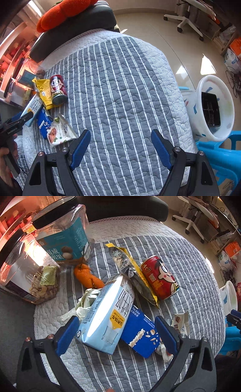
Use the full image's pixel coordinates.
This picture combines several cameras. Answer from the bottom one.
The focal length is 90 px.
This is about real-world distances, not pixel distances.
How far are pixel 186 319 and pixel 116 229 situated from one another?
12.53 inches

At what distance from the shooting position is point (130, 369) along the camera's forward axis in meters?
0.136

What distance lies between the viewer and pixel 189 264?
22.4 cm

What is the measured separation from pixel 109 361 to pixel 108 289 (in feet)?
0.470

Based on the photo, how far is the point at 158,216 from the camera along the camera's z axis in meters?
0.299

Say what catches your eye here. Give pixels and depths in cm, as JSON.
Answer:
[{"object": "yellow wrapper", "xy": [132, 271], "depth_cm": 14.0}, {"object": "light blue milk carton", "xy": [105, 316], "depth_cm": 10.2}, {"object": "white nut packet", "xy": [179, 324], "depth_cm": 15.1}, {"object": "dark blue carton", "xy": [140, 334], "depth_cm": 14.1}, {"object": "red can", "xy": [159, 277], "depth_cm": 15.8}]

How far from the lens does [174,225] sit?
781 millimetres

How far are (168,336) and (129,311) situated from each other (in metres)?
0.073

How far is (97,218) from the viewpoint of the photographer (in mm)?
277

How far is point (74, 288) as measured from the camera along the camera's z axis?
192 millimetres

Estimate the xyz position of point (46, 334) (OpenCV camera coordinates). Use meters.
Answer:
(-0.161, 0.102, 0.152)

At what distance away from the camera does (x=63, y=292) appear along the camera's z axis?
7.42 inches

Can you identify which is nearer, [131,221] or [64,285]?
[64,285]

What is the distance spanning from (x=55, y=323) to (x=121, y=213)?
42.7 centimetres

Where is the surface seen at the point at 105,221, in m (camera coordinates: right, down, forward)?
(-0.038, -0.257, 0.271)

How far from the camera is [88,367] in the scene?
136 mm

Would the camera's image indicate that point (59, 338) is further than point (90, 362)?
No

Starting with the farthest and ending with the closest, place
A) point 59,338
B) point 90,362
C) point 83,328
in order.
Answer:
point 90,362 → point 83,328 → point 59,338
